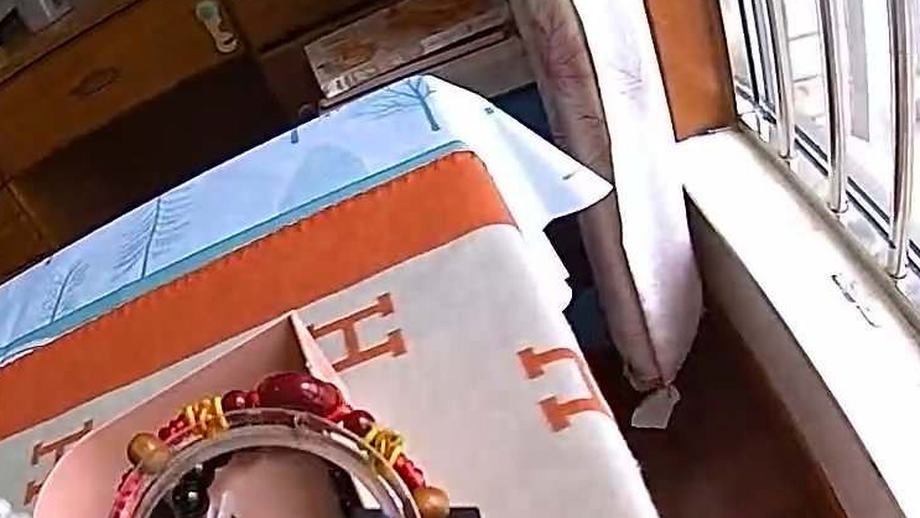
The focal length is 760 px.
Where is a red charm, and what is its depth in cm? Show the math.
Position in the image: (302, 393)
Edge pixels: (260, 383), (342, 402)
Size in the image = √((342 - 260)² + (402 - 383)²) = 84 px
Real size ≈ 1.5 cm
Distance = focal length · real size / size in the image = 760 · 1.5 / 84 = 13.6 cm
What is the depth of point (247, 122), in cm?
128.4
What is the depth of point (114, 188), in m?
1.401
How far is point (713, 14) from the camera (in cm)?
82.6
